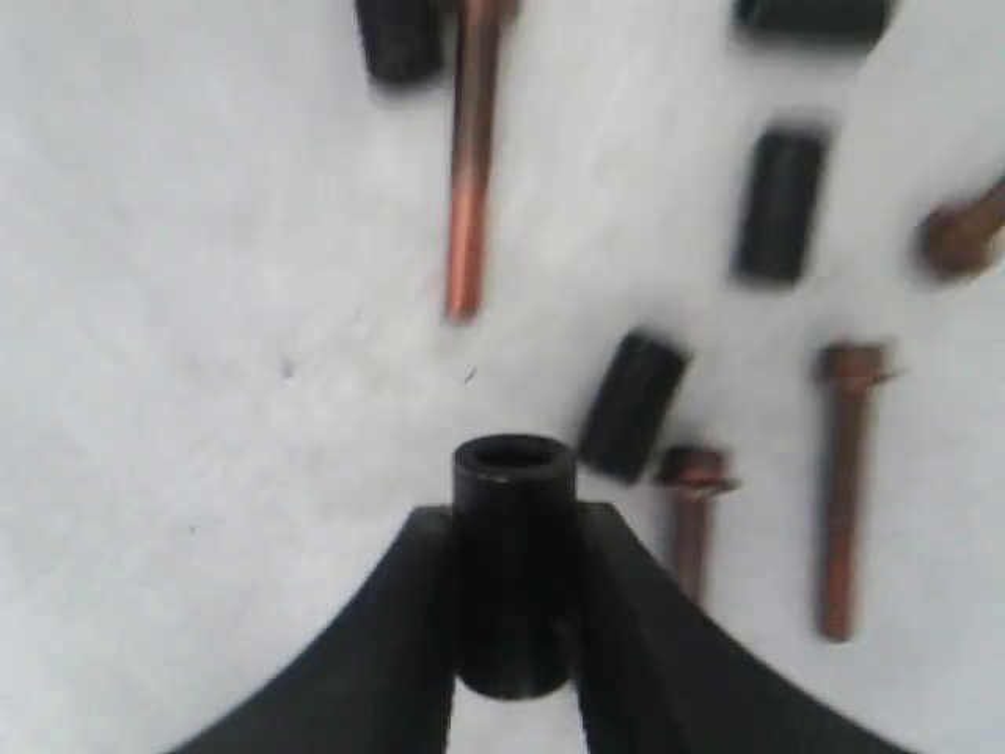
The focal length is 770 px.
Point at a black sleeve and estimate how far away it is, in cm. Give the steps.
Pixel: (512, 588)
Edge pixels: (515, 434), (515, 699)
Span in pixels = 699 - 434 = 265 px
Actual span ≈ 3.6 cm
Distance from the camera = focal length · actual span / span in pixels = 770 · 3.6 / 265 = 10.5 cm
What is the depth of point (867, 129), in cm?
24.8
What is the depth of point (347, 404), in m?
0.213
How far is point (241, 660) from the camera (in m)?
0.201
